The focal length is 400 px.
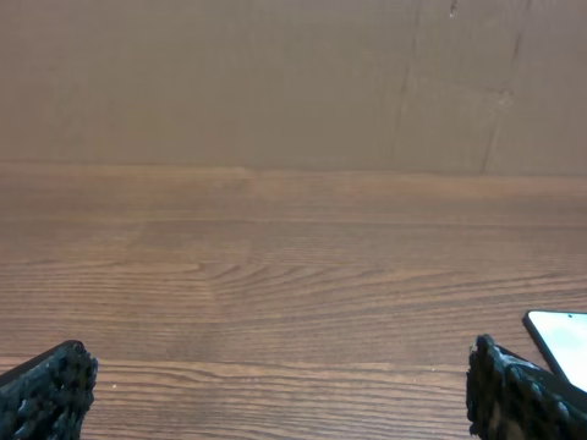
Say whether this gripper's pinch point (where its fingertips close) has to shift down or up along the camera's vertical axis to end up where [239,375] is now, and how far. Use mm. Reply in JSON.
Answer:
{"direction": "down", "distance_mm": 80}

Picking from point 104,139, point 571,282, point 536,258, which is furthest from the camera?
point 104,139

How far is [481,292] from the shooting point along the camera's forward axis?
0.38 meters

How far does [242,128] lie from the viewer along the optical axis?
0.59 meters

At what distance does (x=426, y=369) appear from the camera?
0.30m

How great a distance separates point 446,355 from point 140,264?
29.6cm

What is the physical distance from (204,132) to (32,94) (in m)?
0.25

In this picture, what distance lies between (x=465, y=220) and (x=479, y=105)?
19.7cm

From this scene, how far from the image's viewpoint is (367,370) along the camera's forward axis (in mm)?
297

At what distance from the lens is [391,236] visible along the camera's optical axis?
0.46m

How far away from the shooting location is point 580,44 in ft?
1.79

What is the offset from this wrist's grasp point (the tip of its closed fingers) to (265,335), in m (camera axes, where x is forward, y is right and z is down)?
(0.229, -0.020, 0.061)

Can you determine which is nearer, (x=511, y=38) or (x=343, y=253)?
(x=343, y=253)

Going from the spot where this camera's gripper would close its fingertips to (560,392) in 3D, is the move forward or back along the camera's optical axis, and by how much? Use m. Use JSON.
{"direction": "back", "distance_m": 0.027}

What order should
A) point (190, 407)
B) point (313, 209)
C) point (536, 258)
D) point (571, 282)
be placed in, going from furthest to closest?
1. point (313, 209)
2. point (536, 258)
3. point (571, 282)
4. point (190, 407)

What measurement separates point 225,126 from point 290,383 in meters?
0.41

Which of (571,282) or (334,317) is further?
(571,282)

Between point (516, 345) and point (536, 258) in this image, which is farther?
point (536, 258)

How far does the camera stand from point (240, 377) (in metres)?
0.29

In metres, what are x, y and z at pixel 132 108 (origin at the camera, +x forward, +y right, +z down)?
(0.576, -0.236, -0.164)

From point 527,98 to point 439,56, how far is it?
149 mm

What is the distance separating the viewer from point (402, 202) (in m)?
0.54

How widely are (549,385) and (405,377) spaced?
0.24 m

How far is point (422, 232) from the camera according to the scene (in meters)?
0.47

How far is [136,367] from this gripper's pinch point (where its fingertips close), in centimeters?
24.1

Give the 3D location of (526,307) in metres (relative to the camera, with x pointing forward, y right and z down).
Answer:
(0.363, 0.212, 0.079)

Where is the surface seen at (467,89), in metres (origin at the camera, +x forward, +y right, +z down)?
(0.573, 0.249, -0.187)
